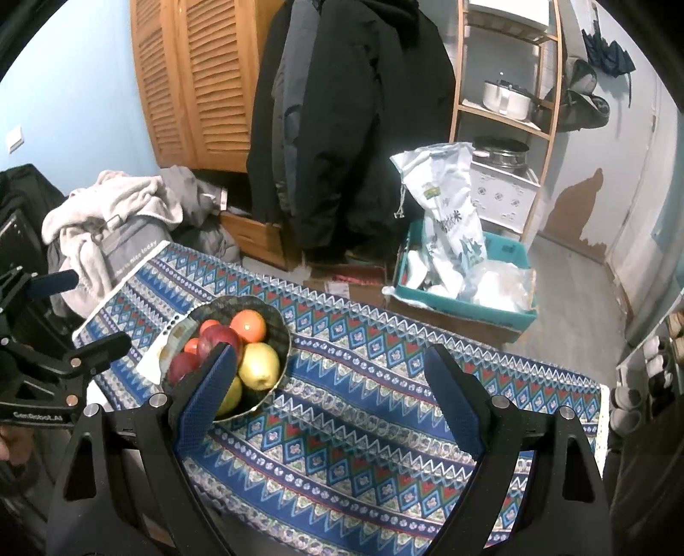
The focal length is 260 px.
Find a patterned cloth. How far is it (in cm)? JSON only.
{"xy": [350, 460], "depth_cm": 30.0}
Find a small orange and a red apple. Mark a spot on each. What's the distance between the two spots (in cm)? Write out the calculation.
Small orange: pixel (248, 323), depth: about 41.8 cm
Red apple: pixel (184, 362), depth: about 34.8 cm
Difference across the image: about 10.5 cm
Depth difference = 41.8 - 34.8 = 7.0 cm
Total distance = sqrt(difference across the image^2 + depth difference^2) = sqrt(10.5^2 + 7.0^2) = 12.6 cm
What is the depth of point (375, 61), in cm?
44.1
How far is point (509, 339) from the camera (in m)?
0.52
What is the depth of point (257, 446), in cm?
30.0
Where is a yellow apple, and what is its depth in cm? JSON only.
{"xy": [260, 367], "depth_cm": 35.4}
